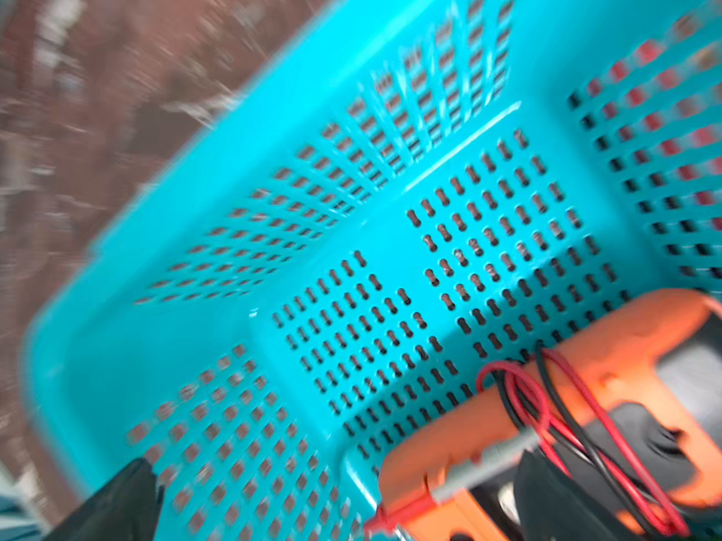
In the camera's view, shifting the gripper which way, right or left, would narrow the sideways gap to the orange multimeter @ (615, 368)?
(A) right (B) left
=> A
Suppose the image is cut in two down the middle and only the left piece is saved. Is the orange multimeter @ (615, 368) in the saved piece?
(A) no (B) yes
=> A
